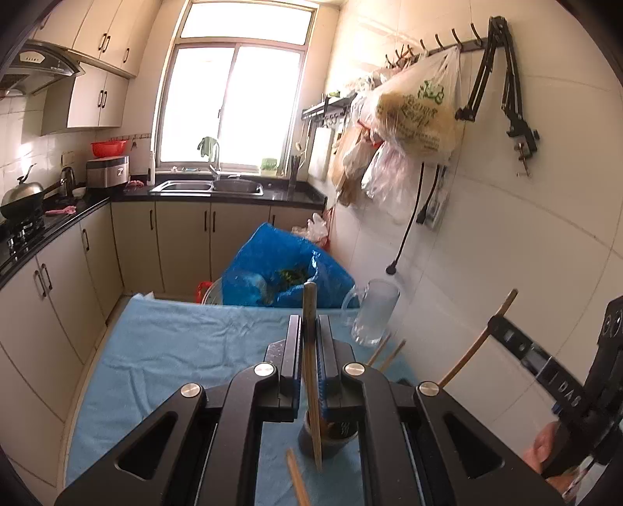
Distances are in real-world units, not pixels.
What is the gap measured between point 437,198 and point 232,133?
5.680ft

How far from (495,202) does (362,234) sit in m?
0.647

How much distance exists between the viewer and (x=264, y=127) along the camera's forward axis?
1.734 m

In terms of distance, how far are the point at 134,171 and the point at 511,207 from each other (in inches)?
89.45

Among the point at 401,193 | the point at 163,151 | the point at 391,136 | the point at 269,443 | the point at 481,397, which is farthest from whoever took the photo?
the point at 163,151

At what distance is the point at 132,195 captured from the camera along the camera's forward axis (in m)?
1.162

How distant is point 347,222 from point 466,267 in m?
0.736

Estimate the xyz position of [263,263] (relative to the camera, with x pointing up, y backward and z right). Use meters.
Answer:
(-0.012, -0.837, -0.162)

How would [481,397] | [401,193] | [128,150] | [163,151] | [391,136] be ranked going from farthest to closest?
[163,151] > [128,150] > [401,193] > [391,136] > [481,397]

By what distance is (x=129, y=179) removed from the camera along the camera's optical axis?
1.413 meters

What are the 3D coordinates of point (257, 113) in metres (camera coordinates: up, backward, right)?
(1.203, -1.661, -0.422)

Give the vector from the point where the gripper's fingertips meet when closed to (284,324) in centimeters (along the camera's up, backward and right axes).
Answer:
(-12.4, -44.7, -6.2)

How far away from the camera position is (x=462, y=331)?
19.01 inches

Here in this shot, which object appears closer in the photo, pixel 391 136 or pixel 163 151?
pixel 391 136

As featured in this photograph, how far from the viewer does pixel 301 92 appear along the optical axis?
5.193 feet

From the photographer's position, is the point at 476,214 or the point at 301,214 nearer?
the point at 476,214

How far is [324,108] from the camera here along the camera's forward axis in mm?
1158

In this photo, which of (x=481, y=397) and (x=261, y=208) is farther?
(x=261, y=208)

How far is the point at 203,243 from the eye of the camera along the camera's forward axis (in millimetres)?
1415

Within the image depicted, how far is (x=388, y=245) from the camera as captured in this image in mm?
827

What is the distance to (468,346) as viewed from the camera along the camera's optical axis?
45.8cm

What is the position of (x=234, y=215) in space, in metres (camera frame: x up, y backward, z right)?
(0.273, -1.389, -0.455)

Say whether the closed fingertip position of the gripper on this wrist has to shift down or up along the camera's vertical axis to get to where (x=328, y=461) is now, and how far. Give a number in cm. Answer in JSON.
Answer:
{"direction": "down", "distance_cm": 29.1}

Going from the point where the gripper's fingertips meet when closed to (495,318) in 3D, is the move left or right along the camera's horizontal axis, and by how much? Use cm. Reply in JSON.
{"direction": "right", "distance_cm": 14.8}

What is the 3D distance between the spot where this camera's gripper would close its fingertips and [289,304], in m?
0.560

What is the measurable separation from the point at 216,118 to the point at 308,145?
82.5 centimetres

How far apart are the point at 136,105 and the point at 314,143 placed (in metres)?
1.542
